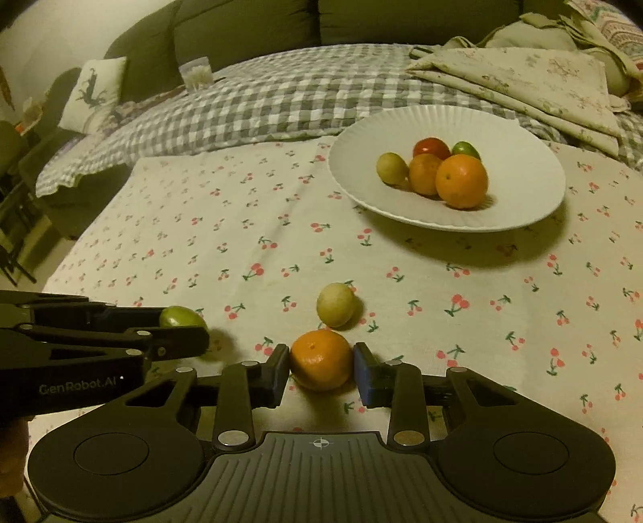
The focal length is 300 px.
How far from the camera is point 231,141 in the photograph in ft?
1.27

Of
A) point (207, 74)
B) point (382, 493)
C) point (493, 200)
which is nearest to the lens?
point (382, 493)

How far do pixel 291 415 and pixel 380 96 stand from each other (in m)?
0.35

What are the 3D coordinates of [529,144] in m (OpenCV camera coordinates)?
(0.198, -0.128, 0.216)

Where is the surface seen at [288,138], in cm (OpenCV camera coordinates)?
(-4.5, -18.3, 36.2)

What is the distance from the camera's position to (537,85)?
280mm

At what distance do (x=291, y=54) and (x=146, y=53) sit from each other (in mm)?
711

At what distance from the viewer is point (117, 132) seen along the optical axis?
23.85 inches

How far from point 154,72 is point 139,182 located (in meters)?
0.81

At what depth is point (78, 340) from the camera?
0.09 metres

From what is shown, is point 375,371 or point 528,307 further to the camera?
point 528,307

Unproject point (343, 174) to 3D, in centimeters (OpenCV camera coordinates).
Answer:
(1.6, -8.3, 23.2)

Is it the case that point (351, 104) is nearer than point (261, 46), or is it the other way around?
point (351, 104)

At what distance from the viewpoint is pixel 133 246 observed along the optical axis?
30.8 cm

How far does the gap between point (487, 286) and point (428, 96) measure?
0.26 metres

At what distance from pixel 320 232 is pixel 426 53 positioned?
45.5 cm

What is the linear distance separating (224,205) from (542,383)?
32.5cm

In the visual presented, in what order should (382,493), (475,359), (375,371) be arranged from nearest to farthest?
(382,493) < (375,371) < (475,359)

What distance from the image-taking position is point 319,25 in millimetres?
640

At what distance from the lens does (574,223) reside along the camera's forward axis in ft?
0.61

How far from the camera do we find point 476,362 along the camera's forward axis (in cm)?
15.0

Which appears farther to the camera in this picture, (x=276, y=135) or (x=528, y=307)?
(x=276, y=135)

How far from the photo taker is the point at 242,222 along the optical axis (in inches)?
10.86
